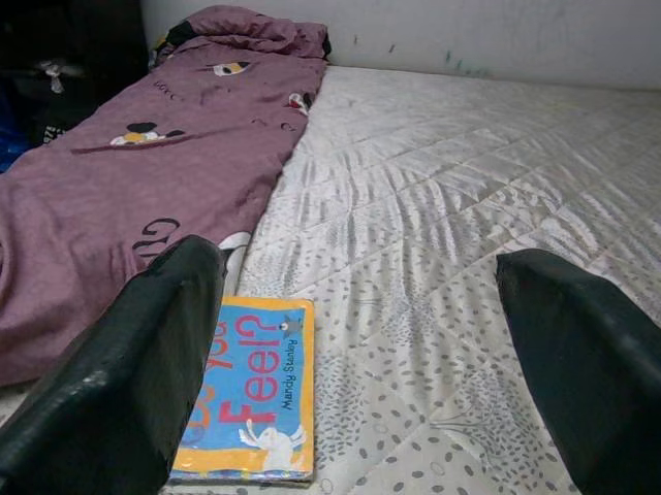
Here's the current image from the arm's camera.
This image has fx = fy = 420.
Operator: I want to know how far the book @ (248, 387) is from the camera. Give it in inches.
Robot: 14 in
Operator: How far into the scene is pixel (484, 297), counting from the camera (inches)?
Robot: 19 in
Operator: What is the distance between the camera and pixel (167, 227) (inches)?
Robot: 21 in
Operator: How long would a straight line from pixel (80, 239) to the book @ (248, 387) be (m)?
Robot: 0.22 m
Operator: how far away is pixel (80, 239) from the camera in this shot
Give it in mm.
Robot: 409 mm
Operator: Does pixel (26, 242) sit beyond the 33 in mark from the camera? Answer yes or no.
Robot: No
